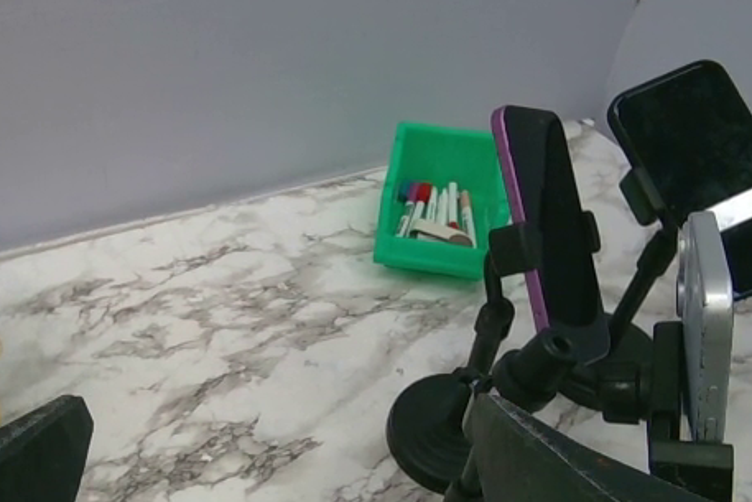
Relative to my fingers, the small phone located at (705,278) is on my right.
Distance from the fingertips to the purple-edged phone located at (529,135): 26.6 centimetres.
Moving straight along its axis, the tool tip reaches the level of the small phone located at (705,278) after 4.9 centimetres.
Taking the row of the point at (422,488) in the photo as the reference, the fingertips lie above it.
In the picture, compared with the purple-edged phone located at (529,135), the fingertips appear lower.
